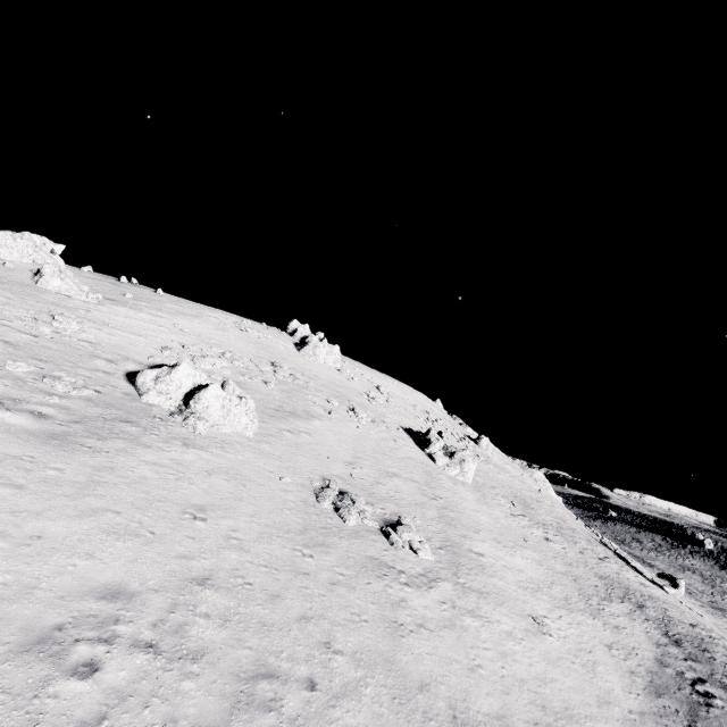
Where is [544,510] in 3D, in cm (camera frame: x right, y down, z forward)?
(2058, 1671, 4128)

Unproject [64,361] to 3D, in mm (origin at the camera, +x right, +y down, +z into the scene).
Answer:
(-16546, -94, 20094)

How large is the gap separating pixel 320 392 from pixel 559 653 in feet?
87.9

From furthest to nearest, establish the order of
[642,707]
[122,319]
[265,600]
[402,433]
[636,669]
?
[402,433] → [122,319] → [636,669] → [642,707] → [265,600]

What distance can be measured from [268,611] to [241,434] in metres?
11.8

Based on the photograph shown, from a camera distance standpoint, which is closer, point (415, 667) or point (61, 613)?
point (61, 613)

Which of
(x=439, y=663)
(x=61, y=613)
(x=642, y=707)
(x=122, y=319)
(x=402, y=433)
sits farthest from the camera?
(x=402, y=433)

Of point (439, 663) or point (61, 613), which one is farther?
point (439, 663)

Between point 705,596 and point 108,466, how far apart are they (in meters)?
95.4

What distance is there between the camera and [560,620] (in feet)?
63.0

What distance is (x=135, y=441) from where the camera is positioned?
53.1ft

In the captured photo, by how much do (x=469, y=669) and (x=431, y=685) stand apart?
2.32 meters

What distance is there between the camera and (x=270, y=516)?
1570 cm

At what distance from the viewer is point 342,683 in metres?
9.92

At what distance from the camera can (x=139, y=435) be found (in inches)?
658

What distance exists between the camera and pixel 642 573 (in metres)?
33.5

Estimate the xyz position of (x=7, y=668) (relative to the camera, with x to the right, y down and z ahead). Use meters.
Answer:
(-6.82, 5.84, 6.96)

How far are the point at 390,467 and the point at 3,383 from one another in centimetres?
2293

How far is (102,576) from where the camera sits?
9.64 m

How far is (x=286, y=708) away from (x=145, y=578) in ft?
16.5

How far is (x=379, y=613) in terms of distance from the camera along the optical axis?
1320cm

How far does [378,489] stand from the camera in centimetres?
2386

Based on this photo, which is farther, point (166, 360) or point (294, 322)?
point (294, 322)
